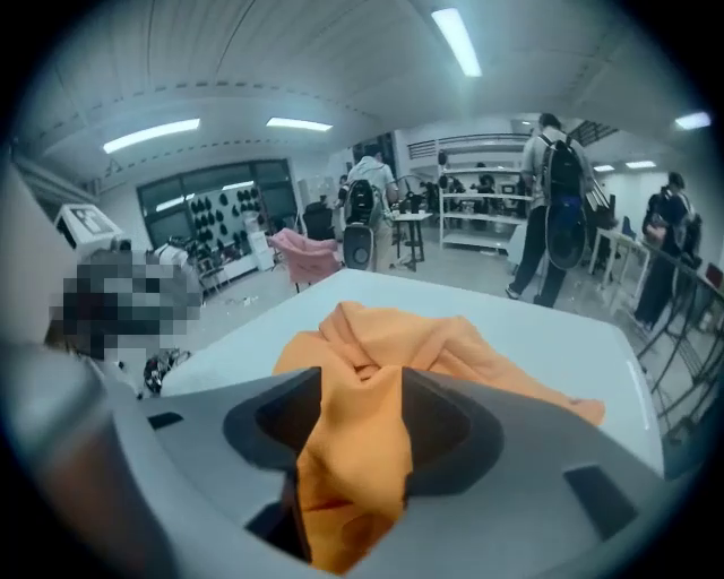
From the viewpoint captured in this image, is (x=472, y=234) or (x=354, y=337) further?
(x=472, y=234)

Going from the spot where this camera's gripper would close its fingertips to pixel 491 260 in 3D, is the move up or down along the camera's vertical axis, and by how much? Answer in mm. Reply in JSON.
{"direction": "up", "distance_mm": 467}

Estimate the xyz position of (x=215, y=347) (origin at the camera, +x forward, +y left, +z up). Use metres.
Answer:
(0.300, 0.323, -0.136)

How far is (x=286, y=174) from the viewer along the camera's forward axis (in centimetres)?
381.8

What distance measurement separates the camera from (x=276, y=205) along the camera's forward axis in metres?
3.850

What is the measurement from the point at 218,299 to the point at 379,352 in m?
3.438

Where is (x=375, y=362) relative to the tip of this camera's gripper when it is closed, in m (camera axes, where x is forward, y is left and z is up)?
(0.060, -0.021, -0.025)

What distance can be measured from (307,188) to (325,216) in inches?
72.89

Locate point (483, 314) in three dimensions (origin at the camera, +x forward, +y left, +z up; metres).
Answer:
(0.296, -0.244, -0.056)

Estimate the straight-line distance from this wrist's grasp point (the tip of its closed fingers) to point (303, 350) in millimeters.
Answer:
110

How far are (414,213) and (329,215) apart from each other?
4.241 ft

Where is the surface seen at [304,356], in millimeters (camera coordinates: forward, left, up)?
(184, 65, -81)

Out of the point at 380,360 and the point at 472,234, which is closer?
the point at 380,360

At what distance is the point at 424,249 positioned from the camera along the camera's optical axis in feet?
10.314

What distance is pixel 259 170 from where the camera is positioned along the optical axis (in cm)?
331.4

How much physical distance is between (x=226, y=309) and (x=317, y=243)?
5.498 feet

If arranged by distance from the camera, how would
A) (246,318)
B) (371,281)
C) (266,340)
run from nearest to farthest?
(266,340) → (371,281) → (246,318)

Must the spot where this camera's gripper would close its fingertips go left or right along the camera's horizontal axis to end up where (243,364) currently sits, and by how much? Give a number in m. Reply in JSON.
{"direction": "left", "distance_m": 0.206}

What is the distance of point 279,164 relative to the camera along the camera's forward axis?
3616 mm

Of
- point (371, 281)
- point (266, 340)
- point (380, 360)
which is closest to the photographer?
point (380, 360)

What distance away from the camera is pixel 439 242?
11.197 feet

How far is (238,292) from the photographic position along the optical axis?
8.648ft

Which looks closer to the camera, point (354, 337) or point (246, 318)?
point (354, 337)

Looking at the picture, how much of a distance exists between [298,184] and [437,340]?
4807 mm

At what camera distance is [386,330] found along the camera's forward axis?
189 millimetres

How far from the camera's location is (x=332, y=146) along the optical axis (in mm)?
3752

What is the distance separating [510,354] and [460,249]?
127.39 inches
